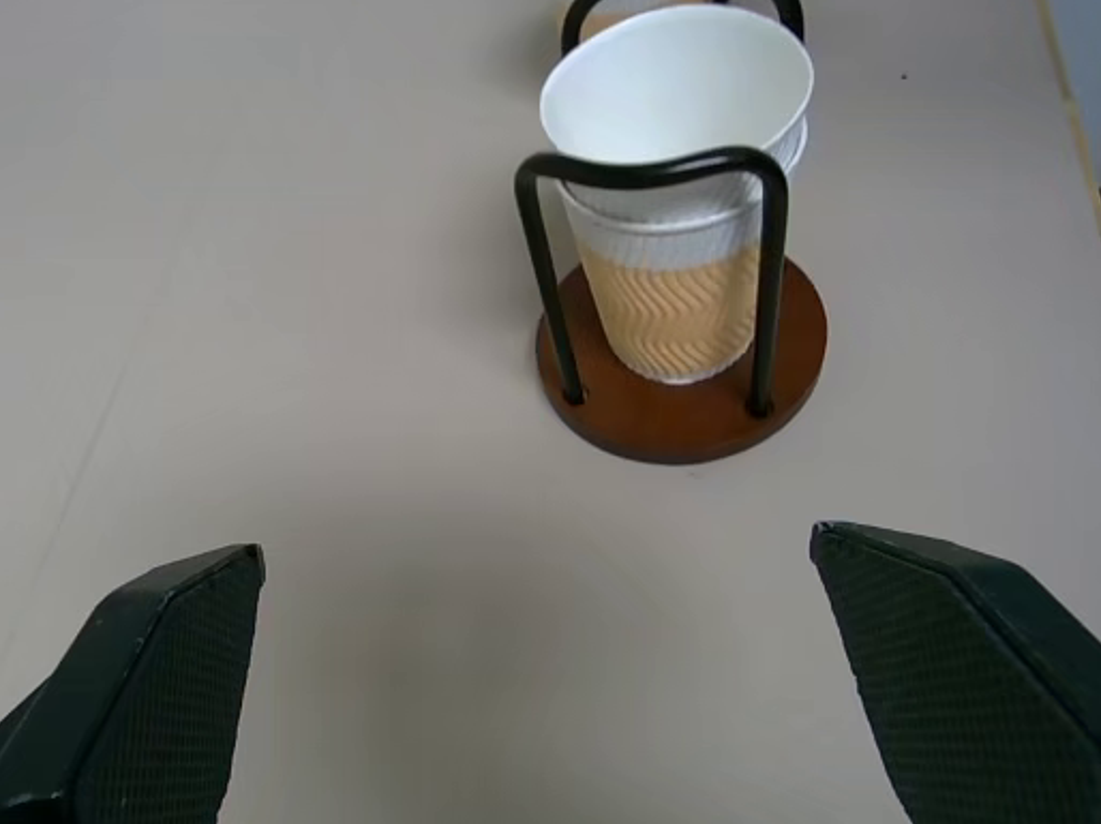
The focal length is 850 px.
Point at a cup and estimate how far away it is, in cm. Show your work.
Location: (682, 82)
Endpoints: (660, 12), (733, 362)
Size in pixels = √((733 − 660)² + (362 − 12)²) = 358 px
Real size ≈ 11.2 cm
Depth = focal length × real size / size in pixels = 850 × 11.2 / 358 = 26.6 cm
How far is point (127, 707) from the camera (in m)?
0.067
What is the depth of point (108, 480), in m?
0.352
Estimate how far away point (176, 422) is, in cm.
35.6
